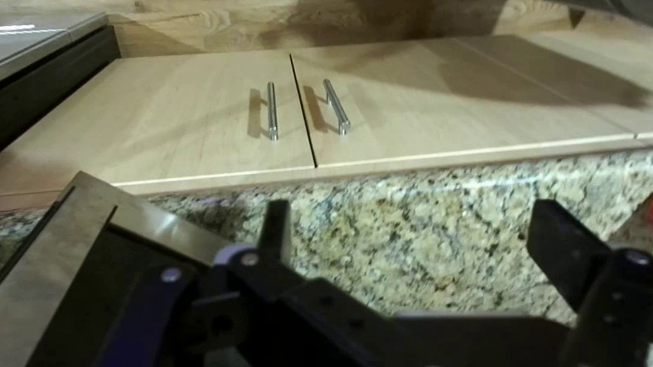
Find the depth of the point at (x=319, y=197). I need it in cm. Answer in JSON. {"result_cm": 39.3}
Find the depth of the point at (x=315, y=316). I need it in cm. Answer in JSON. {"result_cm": 8.7}
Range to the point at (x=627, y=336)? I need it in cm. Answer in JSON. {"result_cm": 8.2}
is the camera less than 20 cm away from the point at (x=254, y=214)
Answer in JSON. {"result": false}
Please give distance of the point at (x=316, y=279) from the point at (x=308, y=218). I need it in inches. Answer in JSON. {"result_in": 11.8}
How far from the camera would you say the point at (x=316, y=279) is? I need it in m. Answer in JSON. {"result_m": 0.100}
